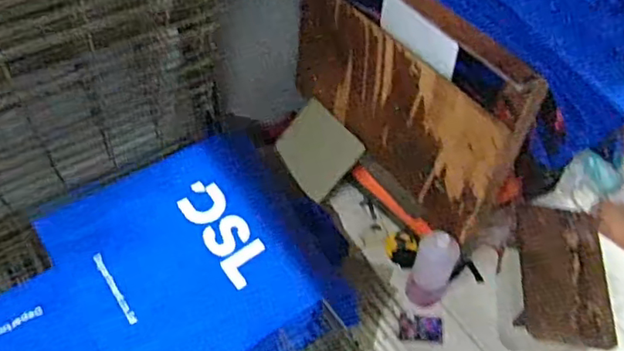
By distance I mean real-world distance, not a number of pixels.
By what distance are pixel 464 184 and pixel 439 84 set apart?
0.206 metres

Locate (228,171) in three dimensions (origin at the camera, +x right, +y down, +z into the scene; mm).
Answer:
(-173, -9, 1169)

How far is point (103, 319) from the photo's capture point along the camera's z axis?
96.8cm

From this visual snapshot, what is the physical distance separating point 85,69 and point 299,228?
0.566 metres

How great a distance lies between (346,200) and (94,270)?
2.144ft

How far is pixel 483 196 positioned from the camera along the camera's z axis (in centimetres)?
105.5

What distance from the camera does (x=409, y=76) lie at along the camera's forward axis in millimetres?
1082

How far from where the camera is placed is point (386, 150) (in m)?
1.266

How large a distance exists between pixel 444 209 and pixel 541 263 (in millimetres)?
294

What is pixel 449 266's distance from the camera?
111.6cm

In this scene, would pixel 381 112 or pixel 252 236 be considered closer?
pixel 252 236

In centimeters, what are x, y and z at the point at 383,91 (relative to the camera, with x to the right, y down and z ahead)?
(15.0, -17.6, 118.4)

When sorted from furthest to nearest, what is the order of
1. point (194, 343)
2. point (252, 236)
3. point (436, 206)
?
point (436, 206)
point (252, 236)
point (194, 343)

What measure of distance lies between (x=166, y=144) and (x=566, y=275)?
3.017 ft

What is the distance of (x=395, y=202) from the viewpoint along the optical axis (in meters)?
1.326

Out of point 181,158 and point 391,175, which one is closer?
point 181,158

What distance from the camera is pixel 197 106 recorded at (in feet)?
3.784

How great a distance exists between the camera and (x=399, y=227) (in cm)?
141.3

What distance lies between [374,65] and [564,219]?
580 millimetres

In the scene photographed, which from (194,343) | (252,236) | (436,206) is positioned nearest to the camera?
(194,343)

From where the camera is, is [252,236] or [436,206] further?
[436,206]

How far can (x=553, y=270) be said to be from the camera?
1.277 meters

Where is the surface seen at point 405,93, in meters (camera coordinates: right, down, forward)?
(0.185, -0.162, 1.120)
